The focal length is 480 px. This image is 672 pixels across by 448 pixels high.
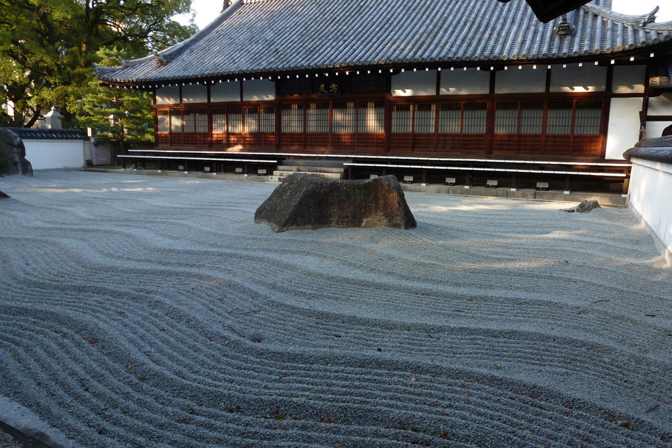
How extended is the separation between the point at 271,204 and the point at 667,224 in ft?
20.5

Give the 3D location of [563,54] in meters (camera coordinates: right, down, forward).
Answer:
(5.89, -4.38, 12.41)

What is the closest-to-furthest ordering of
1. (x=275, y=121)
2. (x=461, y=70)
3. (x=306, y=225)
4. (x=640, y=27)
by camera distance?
(x=306, y=225)
(x=640, y=27)
(x=461, y=70)
(x=275, y=121)

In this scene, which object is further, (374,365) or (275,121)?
(275,121)

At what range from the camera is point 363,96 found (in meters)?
16.8

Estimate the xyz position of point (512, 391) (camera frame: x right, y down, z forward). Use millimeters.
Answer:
(1183, 1123, 3207)

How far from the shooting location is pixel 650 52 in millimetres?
11578

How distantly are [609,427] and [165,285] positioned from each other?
4436 millimetres

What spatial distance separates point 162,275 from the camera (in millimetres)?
5859

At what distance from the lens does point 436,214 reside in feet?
34.4

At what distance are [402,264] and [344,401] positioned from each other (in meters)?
3.49

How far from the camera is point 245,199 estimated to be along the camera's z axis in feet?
42.3

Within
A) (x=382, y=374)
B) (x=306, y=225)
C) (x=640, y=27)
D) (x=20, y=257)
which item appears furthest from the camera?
(x=640, y=27)

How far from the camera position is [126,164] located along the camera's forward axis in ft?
79.0

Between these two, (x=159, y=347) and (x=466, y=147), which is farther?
(x=466, y=147)

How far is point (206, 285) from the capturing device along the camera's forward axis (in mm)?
5449

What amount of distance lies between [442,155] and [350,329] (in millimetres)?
11883

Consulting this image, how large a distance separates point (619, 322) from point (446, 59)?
1101 centimetres

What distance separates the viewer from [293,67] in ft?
53.4

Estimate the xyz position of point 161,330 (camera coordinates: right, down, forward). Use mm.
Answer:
(-1530, 939, 4211)

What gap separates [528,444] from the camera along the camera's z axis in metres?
2.67

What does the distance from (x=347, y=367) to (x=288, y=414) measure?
0.72 metres

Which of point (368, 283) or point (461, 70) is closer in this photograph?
point (368, 283)
